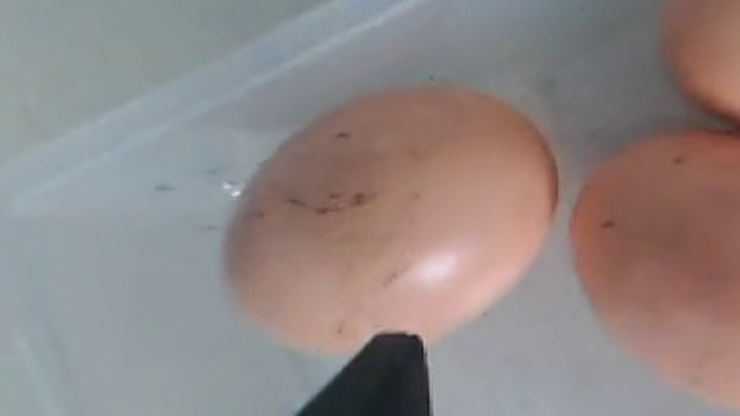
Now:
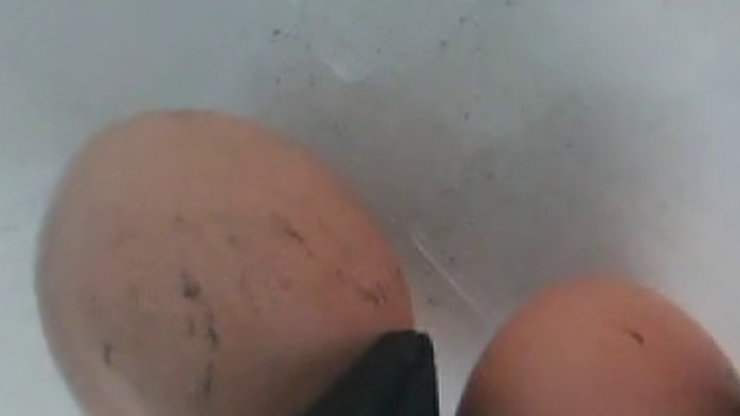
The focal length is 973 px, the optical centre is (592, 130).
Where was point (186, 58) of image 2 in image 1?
[309, 120]
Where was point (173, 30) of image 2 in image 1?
[306, 98]
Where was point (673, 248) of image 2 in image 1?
[628, 355]
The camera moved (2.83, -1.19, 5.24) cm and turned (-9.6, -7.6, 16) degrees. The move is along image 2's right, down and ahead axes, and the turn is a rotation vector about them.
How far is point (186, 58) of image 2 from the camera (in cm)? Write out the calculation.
In image 1: (309, 120)
Lens distortion: small
Without the rotation = (309, 120) rotated by (9.6, 7.6, -16) degrees = (427, 20)
Disparity in x = 427 - 186 = 241 px
Pixels from centre = 427 - 592 = -165 px
Depth = (focal length × move right - pixels from centre × move ahead) / disparity = (973 × 2.83 - (-165) × 5.24) / 241 = (2753.59 - (-864.6)) / 241 = 3618.19 / 241 = 15.0 cm
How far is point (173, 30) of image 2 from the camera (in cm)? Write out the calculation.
In image 1: (306, 98)
Lens distortion: small
Without the rotation = (306, 98) rotated by (9.6, 7.6, -16) degrees = (417, 0)
Disparity in x = 417 - 173 = 244 px
Pixels from centre = 417 - 592 = -175 px
Depth = (focal length × move right - pixels from centre × move ahead) / disparity = (973 × 2.83 - (-175) × 5.24) / 244 = (2753.59 - (-917)) / 244 = 3670.59 / 244 = 15.0 cm
